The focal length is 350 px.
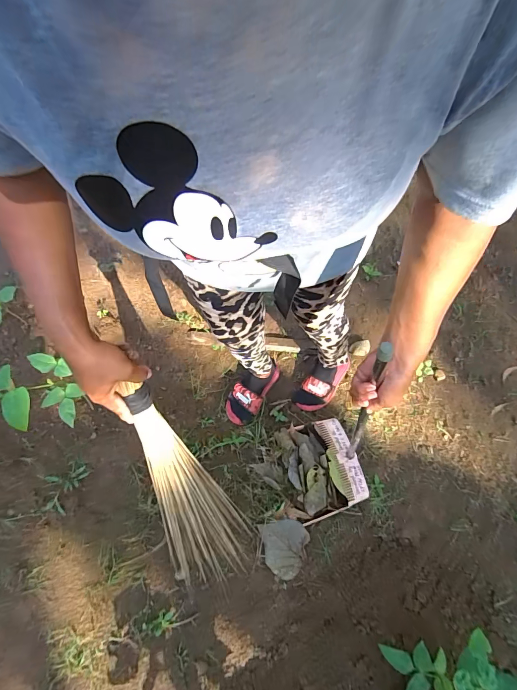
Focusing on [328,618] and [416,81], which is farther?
[328,618]

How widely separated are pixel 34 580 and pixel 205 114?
1221 mm

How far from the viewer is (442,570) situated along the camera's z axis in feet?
3.338

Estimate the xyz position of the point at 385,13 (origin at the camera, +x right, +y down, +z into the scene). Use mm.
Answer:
(56, -145, 153)

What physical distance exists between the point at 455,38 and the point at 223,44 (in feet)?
0.354

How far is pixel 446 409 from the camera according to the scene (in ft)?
4.308

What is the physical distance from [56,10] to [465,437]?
146.3 centimetres

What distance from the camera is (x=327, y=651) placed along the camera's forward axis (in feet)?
2.851

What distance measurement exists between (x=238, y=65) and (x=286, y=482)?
3.470ft

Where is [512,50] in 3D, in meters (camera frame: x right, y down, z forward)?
(0.120, -0.139, 0.165)

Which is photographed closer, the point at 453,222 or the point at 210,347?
the point at 453,222

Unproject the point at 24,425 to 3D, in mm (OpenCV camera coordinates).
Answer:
(-601, 207, 895)

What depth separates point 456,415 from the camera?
4.294ft

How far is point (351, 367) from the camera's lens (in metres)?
1.337

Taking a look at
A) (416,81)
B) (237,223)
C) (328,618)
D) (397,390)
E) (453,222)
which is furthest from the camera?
(328,618)

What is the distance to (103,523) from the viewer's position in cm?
102.6

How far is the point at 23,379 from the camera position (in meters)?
1.148

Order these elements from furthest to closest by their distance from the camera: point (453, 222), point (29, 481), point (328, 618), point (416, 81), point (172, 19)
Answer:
point (29, 481) → point (328, 618) → point (453, 222) → point (416, 81) → point (172, 19)

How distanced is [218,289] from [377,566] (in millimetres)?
901

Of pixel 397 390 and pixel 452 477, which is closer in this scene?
pixel 397 390

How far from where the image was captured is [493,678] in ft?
2.089

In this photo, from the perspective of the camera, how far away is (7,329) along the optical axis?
3.967 ft

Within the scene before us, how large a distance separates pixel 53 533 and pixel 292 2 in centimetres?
123.9
